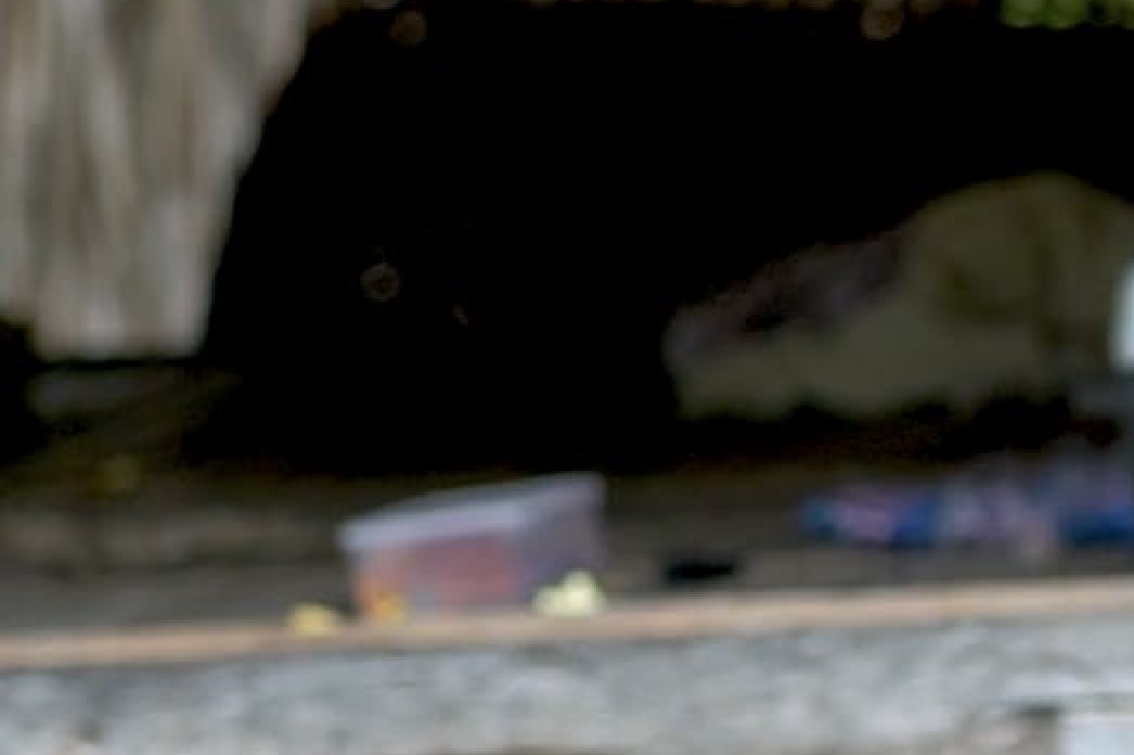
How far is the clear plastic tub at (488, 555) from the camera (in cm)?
1011.2
